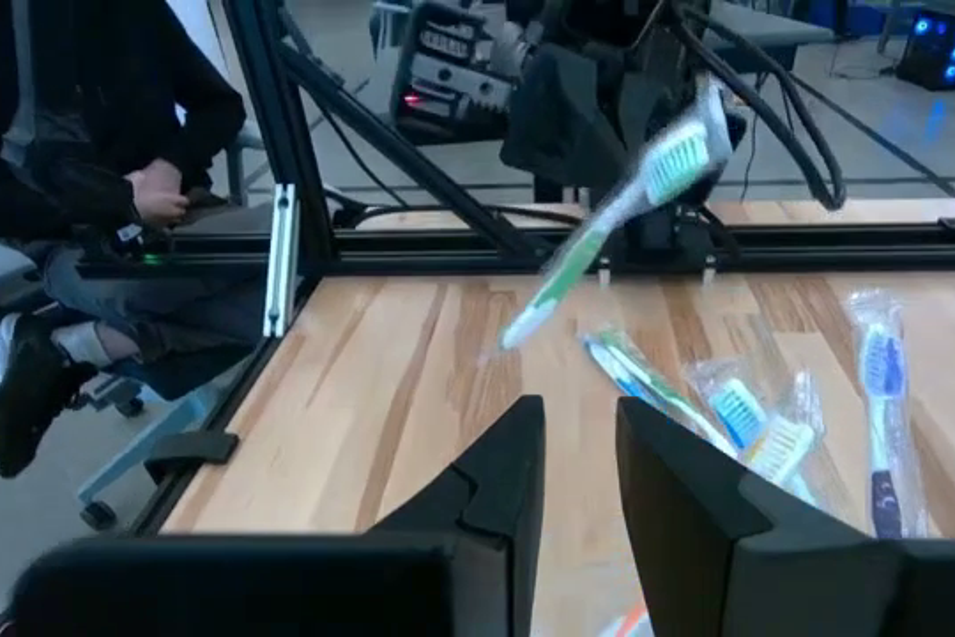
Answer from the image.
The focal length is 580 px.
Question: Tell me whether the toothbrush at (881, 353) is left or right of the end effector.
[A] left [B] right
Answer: B

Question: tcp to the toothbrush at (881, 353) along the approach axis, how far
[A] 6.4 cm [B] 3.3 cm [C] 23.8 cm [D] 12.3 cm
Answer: D

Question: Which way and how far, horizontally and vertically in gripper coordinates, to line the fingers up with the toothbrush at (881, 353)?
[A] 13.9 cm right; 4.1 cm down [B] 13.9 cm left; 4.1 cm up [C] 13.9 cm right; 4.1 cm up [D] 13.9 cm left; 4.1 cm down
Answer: A

